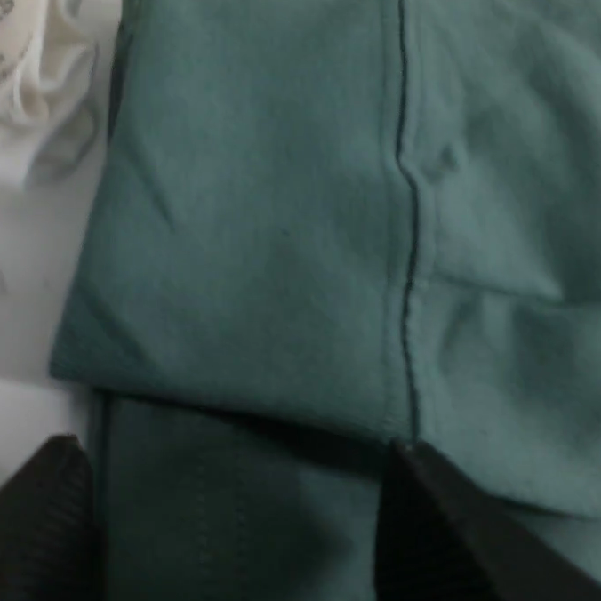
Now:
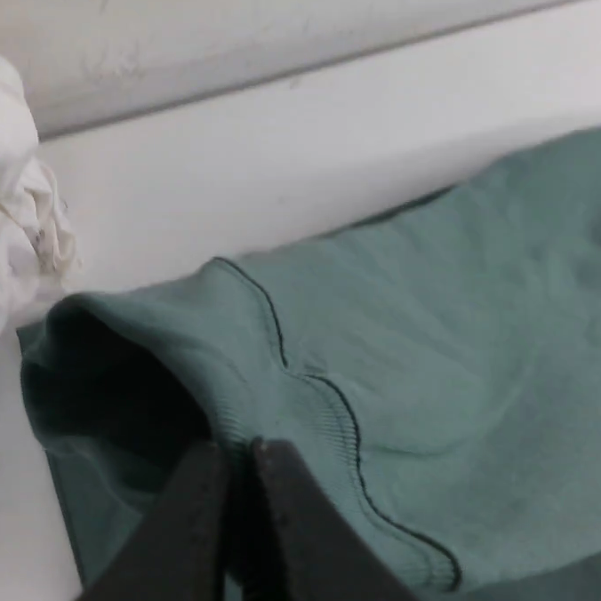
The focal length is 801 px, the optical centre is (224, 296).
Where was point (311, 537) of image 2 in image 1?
on the gripper
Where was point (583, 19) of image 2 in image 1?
out of view
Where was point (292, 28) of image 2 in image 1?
out of view
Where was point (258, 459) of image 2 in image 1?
on the gripper
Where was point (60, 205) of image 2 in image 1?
out of view
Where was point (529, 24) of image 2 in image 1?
out of view
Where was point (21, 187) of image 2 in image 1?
out of view
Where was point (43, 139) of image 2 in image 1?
out of view
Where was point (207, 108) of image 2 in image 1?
out of view
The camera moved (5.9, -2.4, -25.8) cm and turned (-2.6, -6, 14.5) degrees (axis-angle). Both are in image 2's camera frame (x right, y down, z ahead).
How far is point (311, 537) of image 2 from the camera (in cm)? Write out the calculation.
Same point in image 1: it moves with the camera, so can't triangulate
Depth: about 8.6 cm
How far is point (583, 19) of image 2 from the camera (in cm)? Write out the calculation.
Same point in image 1: out of view, so can't triangulate
Depth: about 47.0 cm
